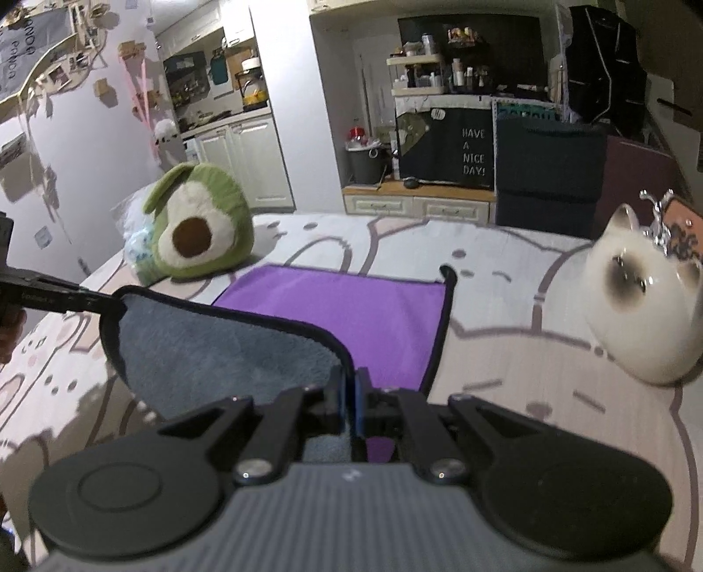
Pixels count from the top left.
Q1. Please report the distance between the lens and the grey underside near [220, 348].
1) 193 mm
2) 117 mm
3) 71 mm
A1. 1

Q2. What's the camera depth reading for the green avocado plush near [202, 238]?
1) 799 mm
2) 446 mm
3) 139 mm
4) 249 mm
A2. 2

Q3. Could you estimate how far the spot at [115, 436] is from the camera?
1) 175 mm
2) 258 mm
3) 118 mm
A3. 2

